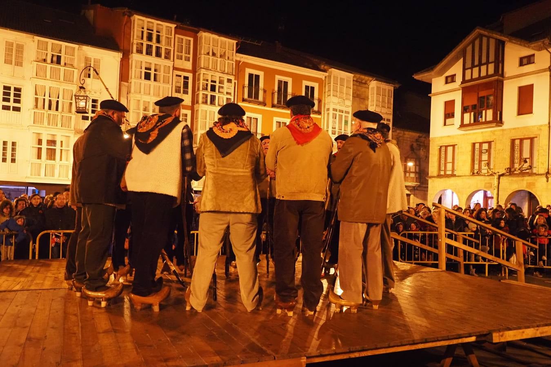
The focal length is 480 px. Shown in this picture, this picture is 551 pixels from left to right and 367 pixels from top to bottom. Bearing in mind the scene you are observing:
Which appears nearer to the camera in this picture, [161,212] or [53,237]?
[161,212]

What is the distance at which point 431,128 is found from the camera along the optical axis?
112 ft

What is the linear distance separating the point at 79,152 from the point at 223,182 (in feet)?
5.60

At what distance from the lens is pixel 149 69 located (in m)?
30.9

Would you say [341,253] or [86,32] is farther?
[86,32]

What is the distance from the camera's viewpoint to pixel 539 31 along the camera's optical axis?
2964 cm

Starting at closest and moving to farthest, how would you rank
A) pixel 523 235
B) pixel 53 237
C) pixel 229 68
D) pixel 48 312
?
pixel 48 312
pixel 53 237
pixel 523 235
pixel 229 68

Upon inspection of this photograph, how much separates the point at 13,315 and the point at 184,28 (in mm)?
30560

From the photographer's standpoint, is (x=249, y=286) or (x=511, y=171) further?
(x=511, y=171)

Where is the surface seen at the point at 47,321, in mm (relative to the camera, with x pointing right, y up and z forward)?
(-2097, -1273, 4391)

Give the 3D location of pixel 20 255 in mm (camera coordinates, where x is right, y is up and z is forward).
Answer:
(-5037, -1415, 9414)

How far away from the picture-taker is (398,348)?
421cm

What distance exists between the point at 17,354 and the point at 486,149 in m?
31.4

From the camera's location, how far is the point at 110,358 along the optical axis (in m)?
3.43

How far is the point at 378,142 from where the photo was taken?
512 centimetres

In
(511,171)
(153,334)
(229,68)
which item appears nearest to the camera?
(153,334)

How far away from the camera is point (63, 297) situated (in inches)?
212

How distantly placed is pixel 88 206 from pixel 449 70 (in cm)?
3300

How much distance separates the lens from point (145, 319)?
451 cm

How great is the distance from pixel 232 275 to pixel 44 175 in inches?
967

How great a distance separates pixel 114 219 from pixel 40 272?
117 inches

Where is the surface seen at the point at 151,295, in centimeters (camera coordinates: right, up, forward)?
(-124, -112, 478)

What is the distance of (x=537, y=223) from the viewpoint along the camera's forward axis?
1337cm
